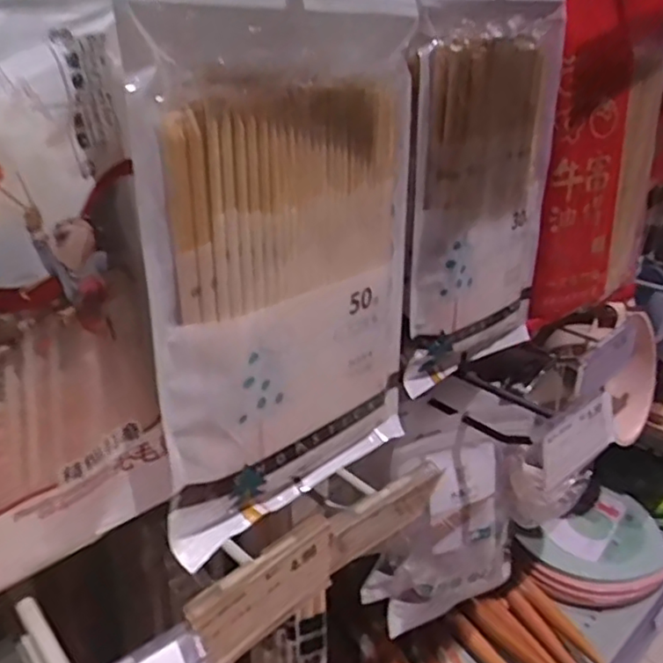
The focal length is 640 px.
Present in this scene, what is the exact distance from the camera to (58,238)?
0.816ft

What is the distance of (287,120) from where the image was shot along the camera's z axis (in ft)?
0.903

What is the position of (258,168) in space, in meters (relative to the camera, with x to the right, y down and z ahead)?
(-0.032, -0.071, 0.273)

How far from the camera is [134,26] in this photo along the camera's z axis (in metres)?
0.227

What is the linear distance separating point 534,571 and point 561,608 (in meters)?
0.058

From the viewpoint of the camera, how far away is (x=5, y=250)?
0.781 feet

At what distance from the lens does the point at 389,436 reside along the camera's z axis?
1.419 ft

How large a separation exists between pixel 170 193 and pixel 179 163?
1.3 centimetres

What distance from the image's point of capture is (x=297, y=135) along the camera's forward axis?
0.922 feet

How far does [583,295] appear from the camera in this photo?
20.74 inches

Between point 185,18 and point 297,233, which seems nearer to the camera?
point 185,18

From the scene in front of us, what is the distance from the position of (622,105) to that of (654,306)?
1.004 feet

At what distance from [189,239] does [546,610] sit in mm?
835

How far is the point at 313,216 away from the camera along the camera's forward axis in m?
0.305

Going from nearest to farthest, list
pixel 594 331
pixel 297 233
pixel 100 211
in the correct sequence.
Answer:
pixel 100 211, pixel 297 233, pixel 594 331

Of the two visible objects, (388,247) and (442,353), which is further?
(442,353)

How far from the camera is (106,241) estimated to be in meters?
0.273

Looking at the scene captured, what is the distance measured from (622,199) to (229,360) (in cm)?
38.6

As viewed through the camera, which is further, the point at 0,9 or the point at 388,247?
the point at 388,247

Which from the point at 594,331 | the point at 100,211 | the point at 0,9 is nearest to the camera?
the point at 0,9

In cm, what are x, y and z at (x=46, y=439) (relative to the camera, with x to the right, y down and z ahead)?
(-12.3, 4.6, 28.2)

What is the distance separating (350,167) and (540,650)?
2.524 ft

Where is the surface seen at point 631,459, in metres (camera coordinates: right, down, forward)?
(0.535, 0.228, 1.135)
